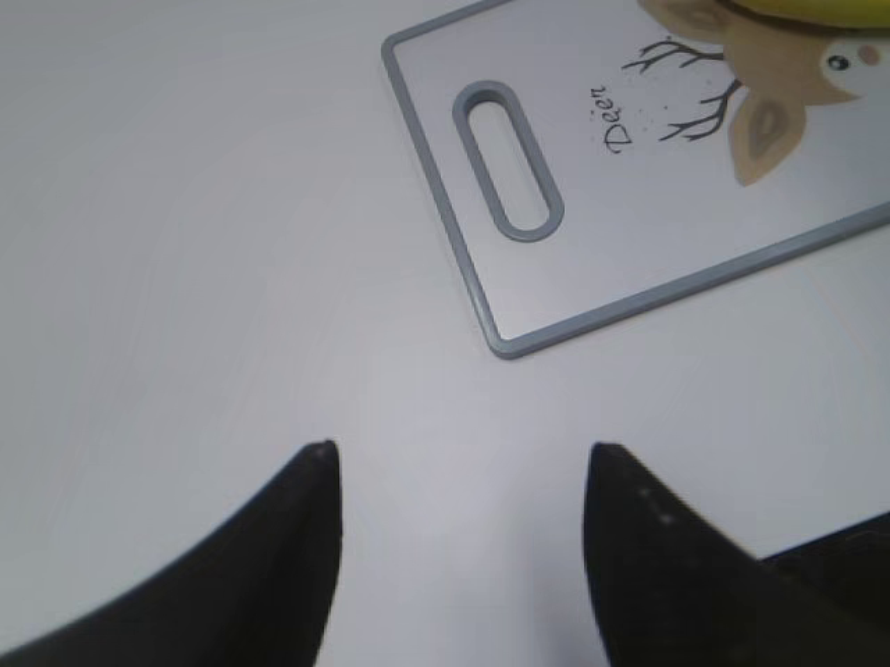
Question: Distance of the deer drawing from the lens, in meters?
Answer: About 0.390 m

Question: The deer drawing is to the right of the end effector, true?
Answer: Yes

